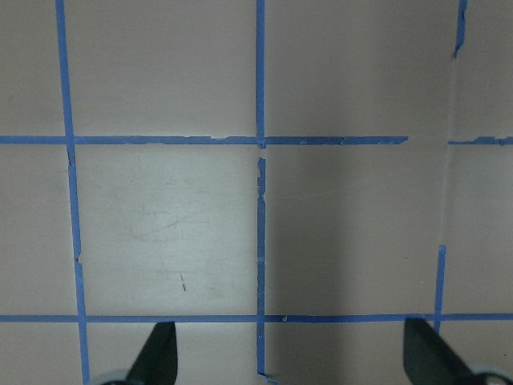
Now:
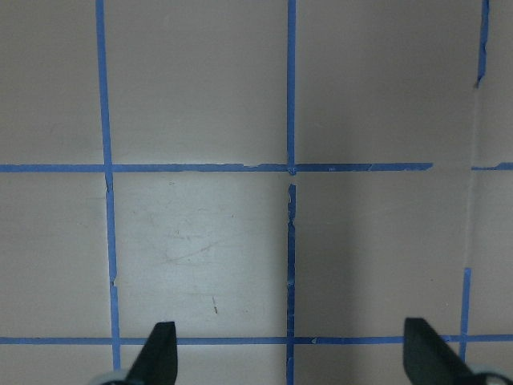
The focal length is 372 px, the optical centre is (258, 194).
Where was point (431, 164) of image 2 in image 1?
[407, 138]
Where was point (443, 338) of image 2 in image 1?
[417, 316]
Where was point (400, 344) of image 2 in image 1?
[373, 323]
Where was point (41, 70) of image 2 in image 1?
out of view
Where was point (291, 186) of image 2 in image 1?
[260, 160]
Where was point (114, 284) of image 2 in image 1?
[78, 260]
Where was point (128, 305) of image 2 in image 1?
[94, 282]
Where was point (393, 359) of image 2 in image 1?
[365, 338]
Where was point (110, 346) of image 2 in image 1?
[76, 324]
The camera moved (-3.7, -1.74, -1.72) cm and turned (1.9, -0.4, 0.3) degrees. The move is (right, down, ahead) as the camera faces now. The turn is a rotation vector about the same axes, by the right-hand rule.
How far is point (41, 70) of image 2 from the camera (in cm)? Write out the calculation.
Same point in image 1: out of view, so can't triangulate
Depth by eye ≈ 47.3 cm
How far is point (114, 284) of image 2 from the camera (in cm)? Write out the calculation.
Same point in image 1: (78, 260)
Lens distortion: small
Corrected for the turn = (78, 260) rotated by (-1.9, 0.4, -0.3) degrees = (80, 274)
Parallax in x = 80 - 114 = -34 px
Pixels from centre = 80 - 258 = -178 px
Depth = (focal length * move right - pixels from centre * move ahead) / parallax = (372 * (-3.7) - (-178) * (-1.72)) / (-34) = (-1376.4 - 306.16) / (-34) = -1682.56 / (-34) = 49.5 cm
